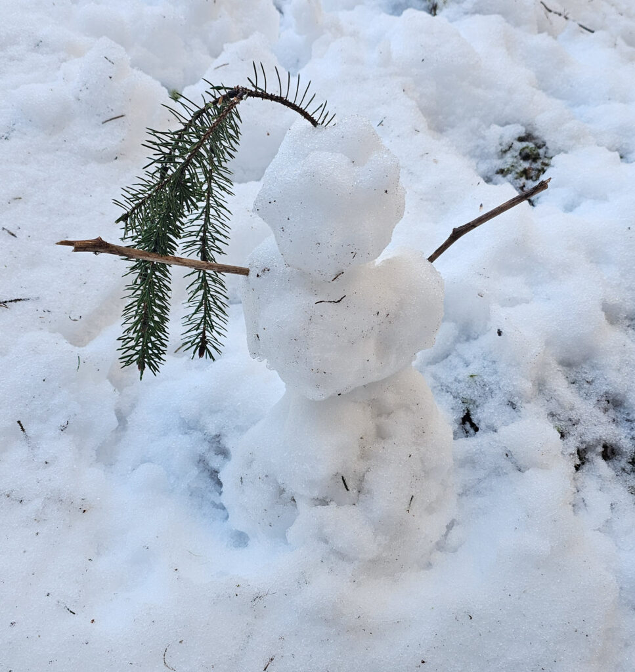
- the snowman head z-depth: 44.7 cm
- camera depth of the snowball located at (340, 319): 48.6 cm
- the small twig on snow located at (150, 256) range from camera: 44.7 cm
